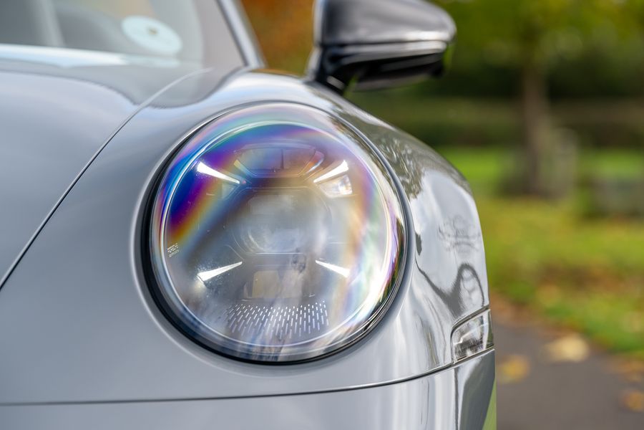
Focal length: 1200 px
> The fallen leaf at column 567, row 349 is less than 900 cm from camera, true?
yes
